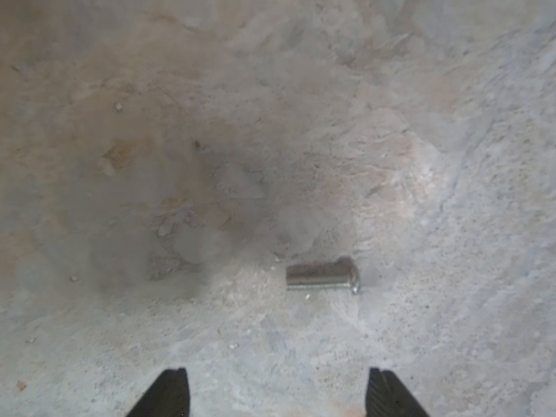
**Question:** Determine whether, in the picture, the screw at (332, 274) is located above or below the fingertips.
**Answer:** Above.

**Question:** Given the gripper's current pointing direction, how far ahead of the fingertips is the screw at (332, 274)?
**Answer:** 2.2 cm.

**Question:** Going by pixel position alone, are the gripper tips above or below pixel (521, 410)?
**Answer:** Above.

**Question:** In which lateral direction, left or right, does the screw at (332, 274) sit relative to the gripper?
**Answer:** Right.

